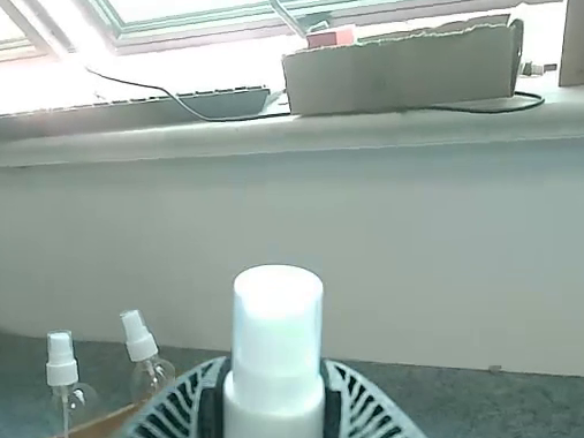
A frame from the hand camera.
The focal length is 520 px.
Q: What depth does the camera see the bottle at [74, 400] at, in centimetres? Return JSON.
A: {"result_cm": 42.0}
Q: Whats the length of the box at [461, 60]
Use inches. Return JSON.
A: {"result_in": 7.0}
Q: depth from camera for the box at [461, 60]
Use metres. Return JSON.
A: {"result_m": 0.370}
